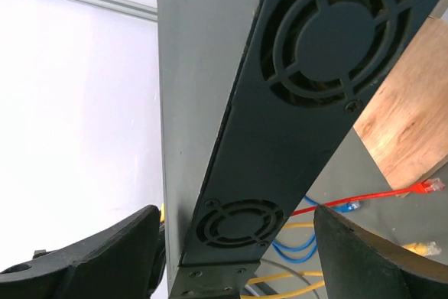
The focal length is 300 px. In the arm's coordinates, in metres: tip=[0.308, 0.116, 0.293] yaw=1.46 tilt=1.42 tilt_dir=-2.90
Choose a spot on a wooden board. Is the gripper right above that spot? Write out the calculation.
Wooden board: at (429, 109)
Spot straight below the gripper: (237, 209)
Gap right in the picture ≈ -0.053 m (measured in the arm's xy plane; from this camera angle, the point appears right of the landing spot)
Gap up in the picture ≈ 0.146 m
Picture right, in the arm's axes = (cos(yaw), sin(yaw)) = (cos(1.46), sin(1.46)) = (0.111, 0.994)
Picture up, in the arm's axes = (-sin(yaw), cos(yaw)) = (-0.994, 0.111)
Move = gap right · picture right + gap up · picture up = -0.053 · (0.111, 0.994) + 0.146 · (-0.994, 0.111) = (-0.151, -0.036) m
Goal = tip + move = (0.308, 0.116) + (-0.151, -0.036) = (0.157, 0.080) m
Distance to move = √((-0.151)² + (-0.036)²) = 0.155 m
Lined up (within 0.02 m)? 0.155 ≥ 0.02, so no
